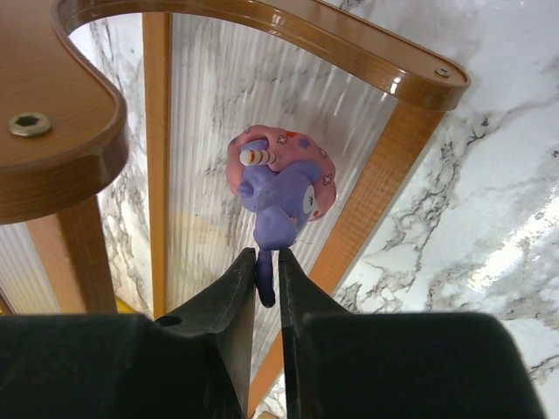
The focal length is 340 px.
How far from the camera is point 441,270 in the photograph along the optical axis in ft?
0.677

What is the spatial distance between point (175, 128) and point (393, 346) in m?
0.261

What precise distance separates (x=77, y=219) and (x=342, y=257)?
6.66 inches

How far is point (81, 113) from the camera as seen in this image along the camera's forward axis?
0.207 feet

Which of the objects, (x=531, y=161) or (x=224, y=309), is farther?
(x=531, y=161)

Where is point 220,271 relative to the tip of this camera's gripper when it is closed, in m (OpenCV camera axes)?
(-0.057, 0.042, 0.206)

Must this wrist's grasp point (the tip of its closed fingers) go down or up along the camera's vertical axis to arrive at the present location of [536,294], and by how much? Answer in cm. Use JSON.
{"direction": "down", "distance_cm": 2.5}

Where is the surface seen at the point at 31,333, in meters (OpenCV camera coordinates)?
(-0.025, 0.012, 0.033)

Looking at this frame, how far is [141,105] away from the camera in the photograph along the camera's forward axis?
0.300 meters

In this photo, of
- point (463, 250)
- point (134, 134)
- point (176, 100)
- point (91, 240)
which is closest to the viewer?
point (91, 240)

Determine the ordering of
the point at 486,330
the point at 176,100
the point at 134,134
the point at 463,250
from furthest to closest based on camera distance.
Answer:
the point at 134,134, the point at 176,100, the point at 463,250, the point at 486,330

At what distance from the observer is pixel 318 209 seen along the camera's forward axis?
0.168 m

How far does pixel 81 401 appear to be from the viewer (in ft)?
0.097

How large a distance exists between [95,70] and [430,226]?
0.180 meters

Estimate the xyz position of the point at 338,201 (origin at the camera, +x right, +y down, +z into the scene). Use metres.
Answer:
(0.037, -0.007, 0.222)

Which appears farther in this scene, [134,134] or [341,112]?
[134,134]

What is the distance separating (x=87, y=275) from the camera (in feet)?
0.259

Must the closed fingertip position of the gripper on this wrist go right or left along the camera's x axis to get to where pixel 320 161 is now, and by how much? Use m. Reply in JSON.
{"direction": "right", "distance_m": 0.024}

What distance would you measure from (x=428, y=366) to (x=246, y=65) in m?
0.210

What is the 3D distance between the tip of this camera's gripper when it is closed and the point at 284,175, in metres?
0.036

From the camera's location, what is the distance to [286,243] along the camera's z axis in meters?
0.138

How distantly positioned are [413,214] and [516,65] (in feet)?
0.289

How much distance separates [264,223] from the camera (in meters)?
0.138

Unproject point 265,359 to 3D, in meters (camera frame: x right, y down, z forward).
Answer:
(-0.016, 0.148, 0.343)

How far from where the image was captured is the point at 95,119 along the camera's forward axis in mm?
63

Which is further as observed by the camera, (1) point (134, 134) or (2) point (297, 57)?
(1) point (134, 134)
